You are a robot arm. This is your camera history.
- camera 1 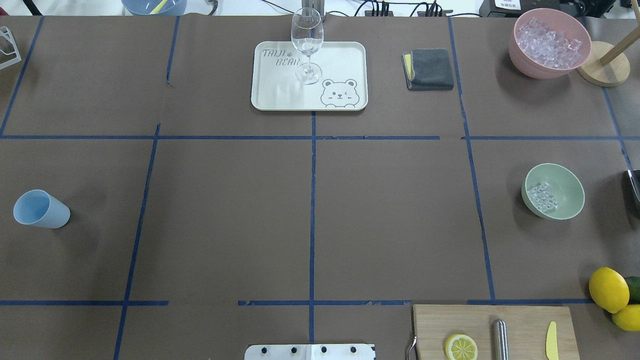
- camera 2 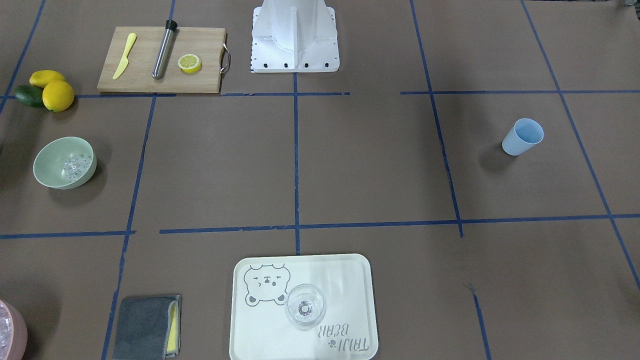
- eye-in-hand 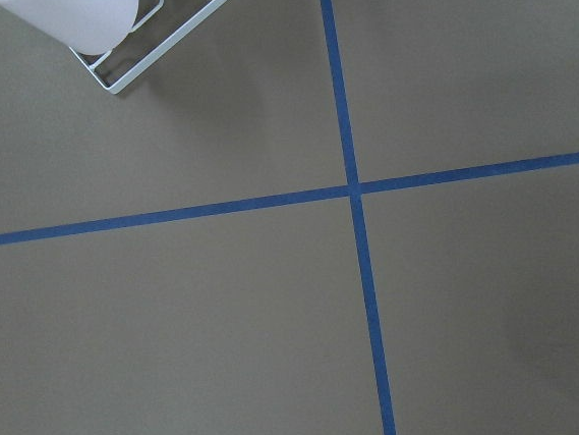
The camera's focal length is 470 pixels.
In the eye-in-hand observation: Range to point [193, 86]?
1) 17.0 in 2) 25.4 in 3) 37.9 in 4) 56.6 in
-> 1
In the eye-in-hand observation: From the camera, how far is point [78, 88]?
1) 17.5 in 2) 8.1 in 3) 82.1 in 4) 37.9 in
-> 1
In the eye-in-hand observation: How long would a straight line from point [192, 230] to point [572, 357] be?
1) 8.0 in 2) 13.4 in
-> 2
